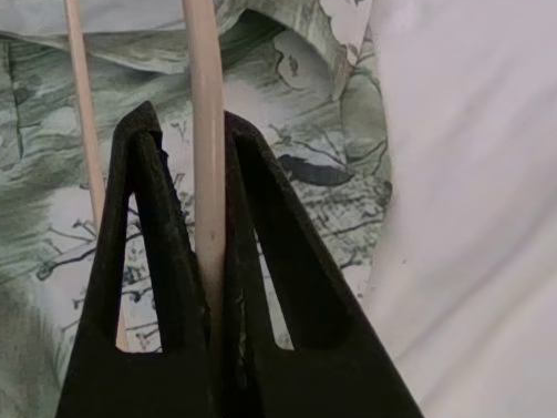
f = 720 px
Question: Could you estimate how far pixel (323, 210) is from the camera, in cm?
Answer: Somewhere near 28.7 centimeters.

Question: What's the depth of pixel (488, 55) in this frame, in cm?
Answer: 32.4 centimeters.

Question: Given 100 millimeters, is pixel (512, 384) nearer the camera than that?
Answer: no

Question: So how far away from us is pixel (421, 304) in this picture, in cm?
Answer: It's about 28.2 centimeters away.

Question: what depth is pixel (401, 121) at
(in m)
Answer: The camera is 0.315 meters from pixel (401, 121).

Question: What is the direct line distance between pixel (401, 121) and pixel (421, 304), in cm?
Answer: approx 7.9 centimeters

